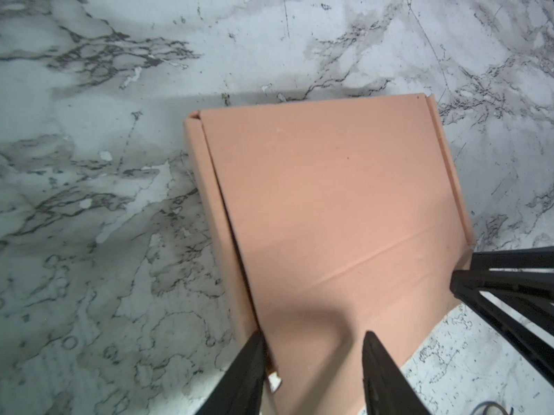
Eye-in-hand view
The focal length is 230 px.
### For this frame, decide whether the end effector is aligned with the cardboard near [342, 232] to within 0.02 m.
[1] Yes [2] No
2

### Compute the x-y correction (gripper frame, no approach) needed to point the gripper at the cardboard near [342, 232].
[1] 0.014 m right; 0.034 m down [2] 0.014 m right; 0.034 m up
2

